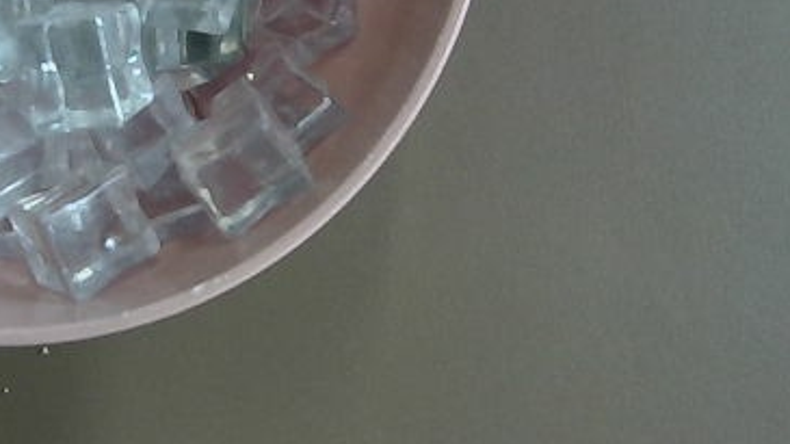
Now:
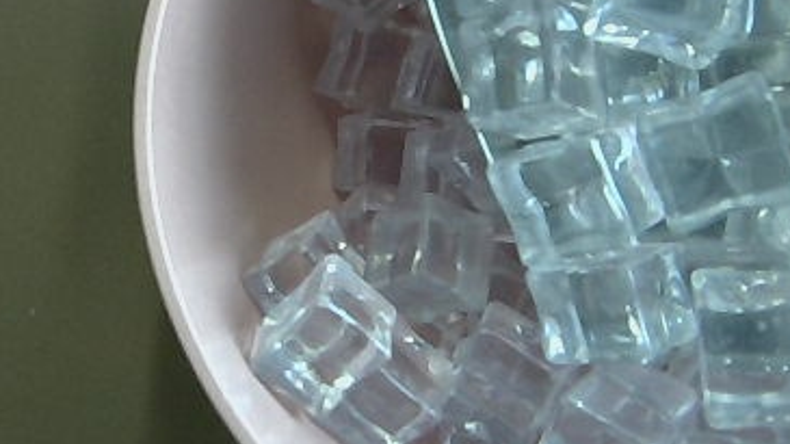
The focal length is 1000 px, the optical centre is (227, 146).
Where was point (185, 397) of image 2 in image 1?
out of view
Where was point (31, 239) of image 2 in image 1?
out of view
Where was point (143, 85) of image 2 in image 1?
out of view
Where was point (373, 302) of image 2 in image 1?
out of view
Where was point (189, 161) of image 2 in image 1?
out of view
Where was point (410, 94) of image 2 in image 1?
out of view
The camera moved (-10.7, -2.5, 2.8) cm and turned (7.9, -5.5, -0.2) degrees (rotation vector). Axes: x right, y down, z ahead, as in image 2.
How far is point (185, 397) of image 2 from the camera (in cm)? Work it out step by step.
Match in image 1: out of view, so can't triangulate
Depth ≈ 28.0 cm
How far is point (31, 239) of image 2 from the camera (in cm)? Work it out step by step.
Match in image 1: out of view, so can't triangulate
Depth ≈ 29.1 cm
